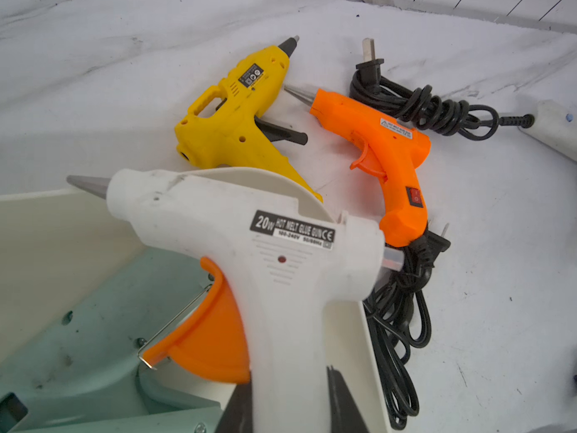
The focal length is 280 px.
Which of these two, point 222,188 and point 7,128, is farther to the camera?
point 7,128

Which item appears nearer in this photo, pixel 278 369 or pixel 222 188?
pixel 278 369

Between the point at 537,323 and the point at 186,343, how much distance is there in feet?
0.929

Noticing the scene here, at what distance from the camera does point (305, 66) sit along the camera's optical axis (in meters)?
0.237

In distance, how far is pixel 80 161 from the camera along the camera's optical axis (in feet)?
0.598

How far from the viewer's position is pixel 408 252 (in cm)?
18.7

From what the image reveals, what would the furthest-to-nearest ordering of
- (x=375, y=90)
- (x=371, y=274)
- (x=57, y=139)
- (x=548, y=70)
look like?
(x=548, y=70) → (x=375, y=90) → (x=57, y=139) → (x=371, y=274)

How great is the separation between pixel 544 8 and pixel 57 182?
1.720 feet

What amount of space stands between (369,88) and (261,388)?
9.16 inches

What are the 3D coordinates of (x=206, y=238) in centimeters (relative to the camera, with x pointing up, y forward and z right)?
(-0.7, 9.0, -2.7)

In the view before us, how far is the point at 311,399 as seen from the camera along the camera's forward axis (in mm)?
67

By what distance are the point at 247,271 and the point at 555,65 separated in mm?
418

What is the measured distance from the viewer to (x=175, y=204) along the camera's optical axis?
9.5cm

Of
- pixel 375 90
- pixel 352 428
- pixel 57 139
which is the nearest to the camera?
pixel 352 428

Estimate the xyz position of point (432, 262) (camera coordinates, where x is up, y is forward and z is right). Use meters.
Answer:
(-0.027, 0.180, 0.092)

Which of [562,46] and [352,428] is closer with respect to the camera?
[352,428]

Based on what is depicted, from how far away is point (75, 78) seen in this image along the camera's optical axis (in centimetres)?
19.4

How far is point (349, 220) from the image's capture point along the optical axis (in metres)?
0.099

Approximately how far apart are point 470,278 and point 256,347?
0.220 m

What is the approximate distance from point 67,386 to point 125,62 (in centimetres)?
19.7

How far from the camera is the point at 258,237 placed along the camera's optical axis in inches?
3.51

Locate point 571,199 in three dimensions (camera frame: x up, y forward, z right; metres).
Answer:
(0.015, 0.273, 0.272)

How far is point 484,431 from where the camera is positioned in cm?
20.3
